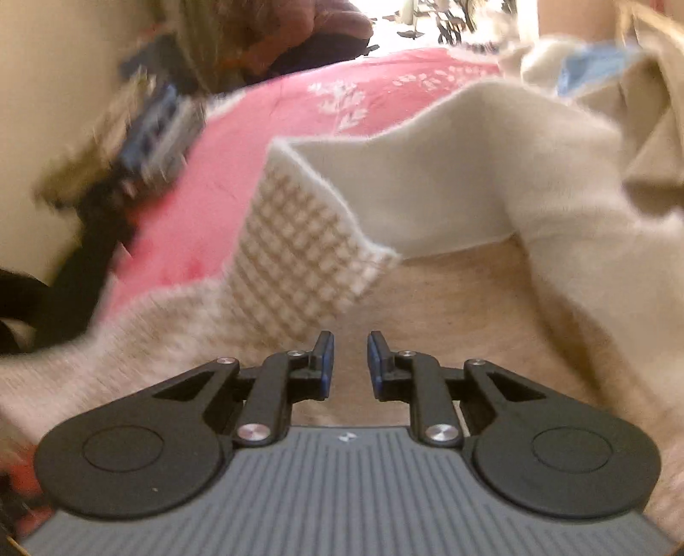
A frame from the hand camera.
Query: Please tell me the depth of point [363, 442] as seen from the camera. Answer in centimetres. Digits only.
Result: 5.7
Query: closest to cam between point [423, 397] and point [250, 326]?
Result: point [423, 397]
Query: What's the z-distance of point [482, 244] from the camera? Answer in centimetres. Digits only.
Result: 20.1
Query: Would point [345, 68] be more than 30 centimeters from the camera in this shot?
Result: yes
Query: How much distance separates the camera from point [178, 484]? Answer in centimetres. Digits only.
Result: 4.1
